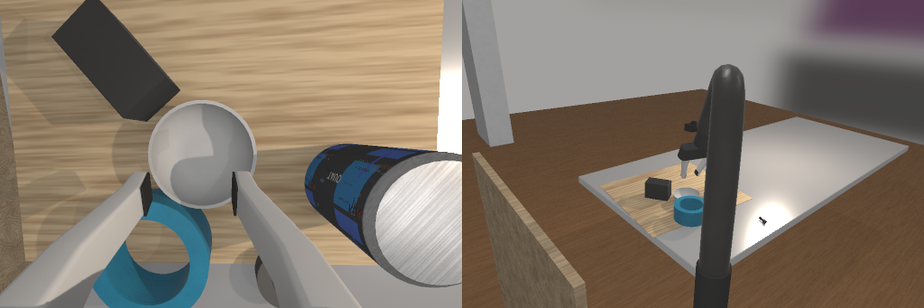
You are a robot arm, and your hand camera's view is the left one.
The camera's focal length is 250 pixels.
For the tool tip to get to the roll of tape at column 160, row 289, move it 3.5 centimeters left, 13.7 centimeters down and 3.6 centimeters forward.
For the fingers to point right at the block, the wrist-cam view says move up.
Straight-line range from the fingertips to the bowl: 9.9 centimeters.
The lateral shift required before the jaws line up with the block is 6.0 centimeters left.
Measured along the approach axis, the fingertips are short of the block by 7.3 centimeters.
